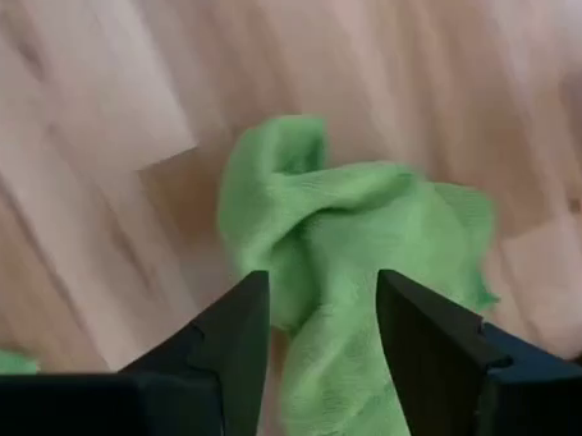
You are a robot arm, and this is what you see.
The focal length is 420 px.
shallower of the point at (125, 171) and the crumpled green towel seen at (346, 235) ... the crumpled green towel seen at (346, 235)
distance camera to the point at (238, 102) ... 201 mm
the point at (472, 382) distance from viewpoint ... 62 mm
farther from camera (the point at (481, 311) vs the point at (289, 233)) ... the point at (481, 311)
estimated depth of the point at (362, 76) ... 207 mm
